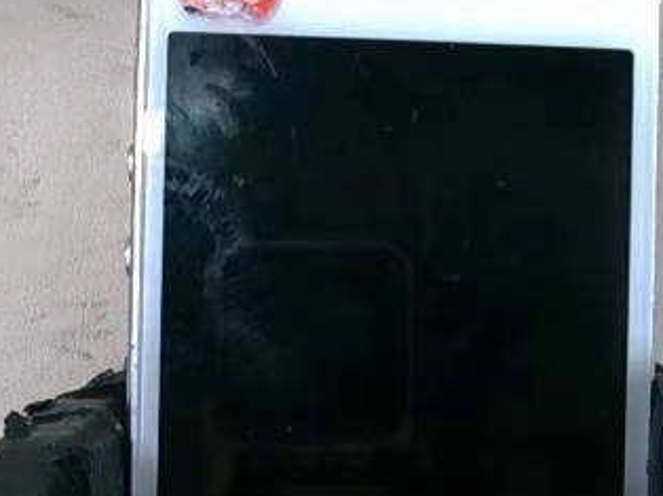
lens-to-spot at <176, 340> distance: 8.7 centimeters.
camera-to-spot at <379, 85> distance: 9.2 centimeters.
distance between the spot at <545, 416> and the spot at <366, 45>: 4.4 centimeters.
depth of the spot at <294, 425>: 8.7 centimeters.
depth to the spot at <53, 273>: 10.1 centimeters.
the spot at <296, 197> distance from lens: 8.9 centimeters.
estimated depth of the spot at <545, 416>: 8.9 centimeters.
